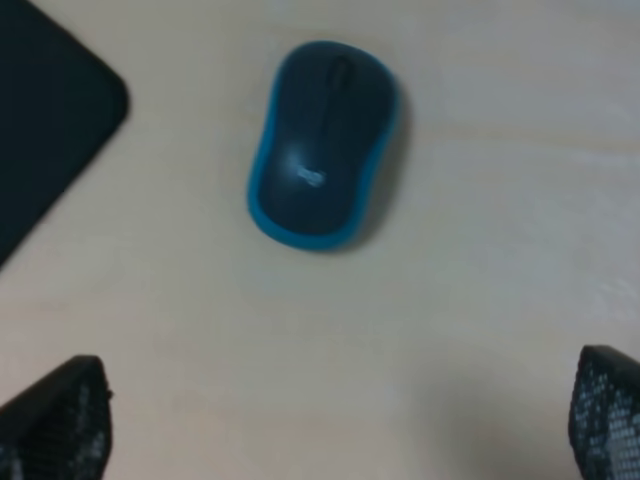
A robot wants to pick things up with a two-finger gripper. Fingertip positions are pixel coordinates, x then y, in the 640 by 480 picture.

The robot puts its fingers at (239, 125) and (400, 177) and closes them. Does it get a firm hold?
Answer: Yes

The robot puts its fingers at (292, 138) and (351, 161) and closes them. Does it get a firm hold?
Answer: No

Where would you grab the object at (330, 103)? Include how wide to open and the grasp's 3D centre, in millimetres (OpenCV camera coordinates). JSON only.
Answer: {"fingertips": [[241, 127], [402, 171]], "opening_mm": 81, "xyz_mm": [2, -46, 292]}

